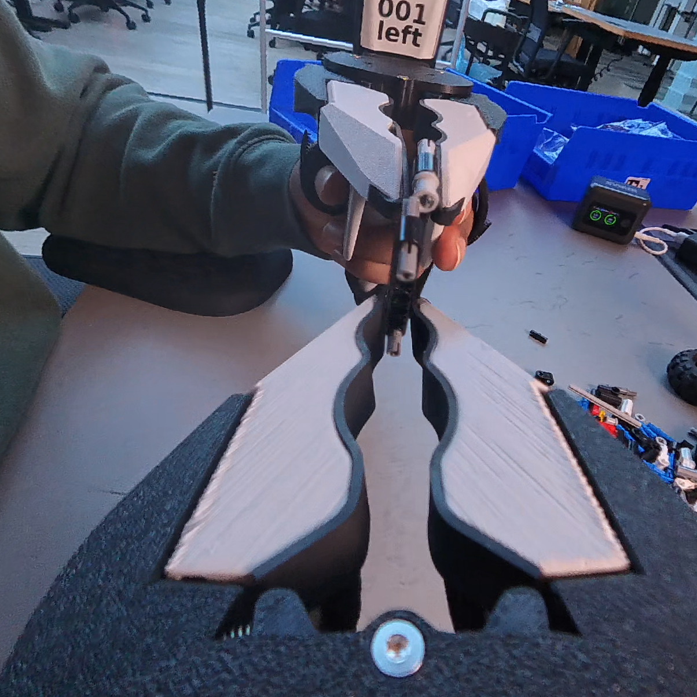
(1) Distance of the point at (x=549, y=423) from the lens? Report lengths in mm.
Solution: I'd say 84 mm.
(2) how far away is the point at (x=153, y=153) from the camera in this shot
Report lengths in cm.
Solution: 33.9 cm, roughly.
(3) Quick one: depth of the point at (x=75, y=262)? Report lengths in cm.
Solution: 37.8 cm or so.
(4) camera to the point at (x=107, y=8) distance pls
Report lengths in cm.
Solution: 411.0 cm, roughly.
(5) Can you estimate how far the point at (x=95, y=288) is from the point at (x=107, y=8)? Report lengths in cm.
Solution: 495.9 cm
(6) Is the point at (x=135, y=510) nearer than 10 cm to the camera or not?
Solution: Yes.
